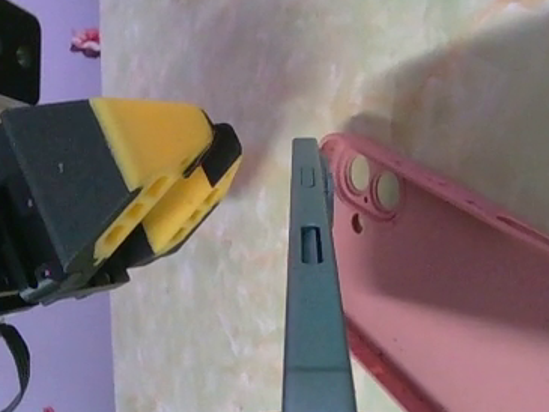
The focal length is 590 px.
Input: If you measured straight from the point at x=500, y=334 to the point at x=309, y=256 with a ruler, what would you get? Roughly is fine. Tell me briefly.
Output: Approximately 4 in.
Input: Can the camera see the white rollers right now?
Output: No
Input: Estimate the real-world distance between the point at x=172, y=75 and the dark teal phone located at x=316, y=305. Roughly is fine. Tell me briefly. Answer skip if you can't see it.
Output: It's about 14 in.
